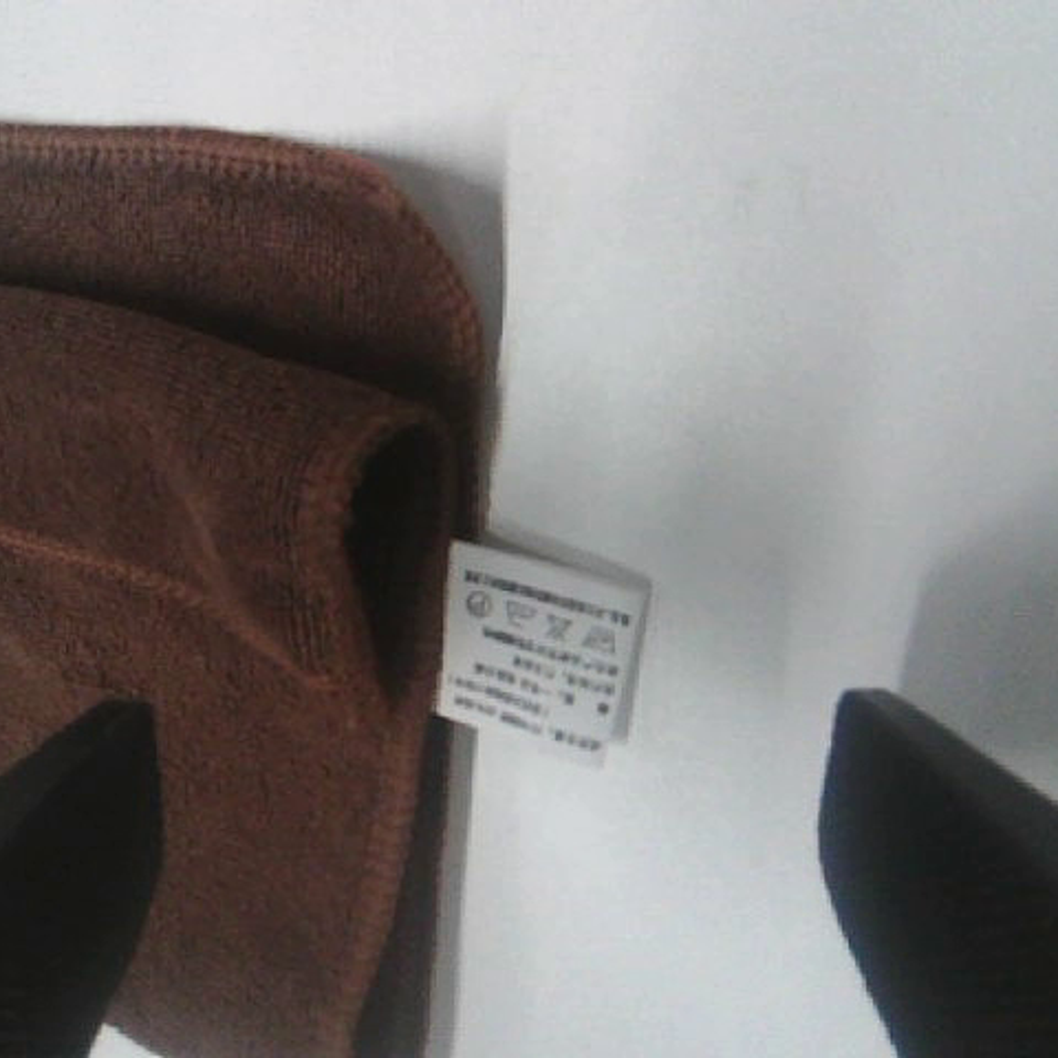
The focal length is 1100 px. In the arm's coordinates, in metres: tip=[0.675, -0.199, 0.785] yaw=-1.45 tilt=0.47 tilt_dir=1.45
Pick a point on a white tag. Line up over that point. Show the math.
White tag: pixel (541, 633)
Where the gripper would land: (560, 699)
Offset right in the image ≈ -0.003 m
Offset up in the image ≈ 0.007 m
Image right, in the arm's axes = (cos(yaw), sin(yaw)) = (cos(-1.45), sin(-1.45)) = (0.121, -0.993)
Image up, in the arm's axes = (-sin(yaw), cos(yaw)) = (0.993, 0.121)
Move = offset right × image right + offset up × image up = -0.003 × (0.121, -0.993) + 0.007 × (0.993, 0.121) = (0.007, 0.004) m
Goal = tip + move = (0.675, -0.199) + (0.007, 0.004) = (0.682, -0.195) m
Distance to move = √(0.007² + 0.004²) = 0.008 m
Lined up before the move (within 0.02 m)? 0.008 < 0.02, so yes
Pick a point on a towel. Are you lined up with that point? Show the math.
Towel: pixel (128, 391)
Where the gripper would land: (560, 699)
Offset right in the image ≈ -0.057 m
Offset up in the image ≈ 0.036 m
Image right, in the arm's axes = (cos(yaw), sin(yaw)) = (cos(-1.45), sin(-1.45)) = (0.121, -0.993)
Image up, in the arm's axes = (-sin(yaw), cos(yaw)) = (0.993, 0.121)
Move = offset right × image right + offset up × image up = -0.057 × (0.121, -0.993) + 0.036 × (0.993, 0.121) = (0.029, 0.061) m
Goal = tip + move = (0.675, -0.199) + (0.029, 0.061) = (0.704, -0.138) m
Distance to move = √(0.029² + 0.061²) = 0.068 m
Lined up (within 0.02 m)? 0.068 ≥ 0.02, so no
